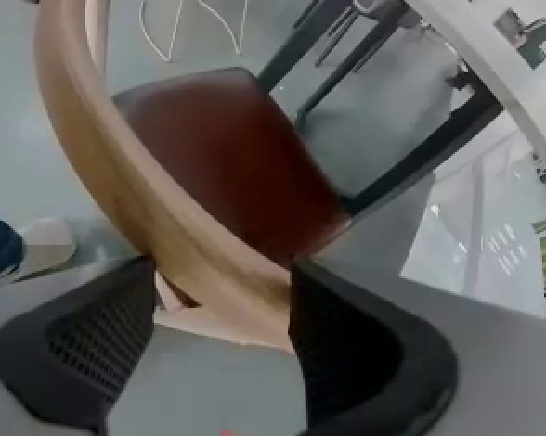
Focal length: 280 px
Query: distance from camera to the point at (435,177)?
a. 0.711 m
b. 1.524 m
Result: b. 1.524 m
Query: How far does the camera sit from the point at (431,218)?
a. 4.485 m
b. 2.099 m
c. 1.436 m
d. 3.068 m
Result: c. 1.436 m
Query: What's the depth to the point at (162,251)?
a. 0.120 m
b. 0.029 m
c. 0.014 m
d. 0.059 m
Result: a. 0.120 m
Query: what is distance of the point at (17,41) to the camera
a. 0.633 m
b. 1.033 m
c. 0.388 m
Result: a. 0.633 m
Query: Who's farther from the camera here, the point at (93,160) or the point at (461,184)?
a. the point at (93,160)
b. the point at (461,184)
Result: b. the point at (461,184)
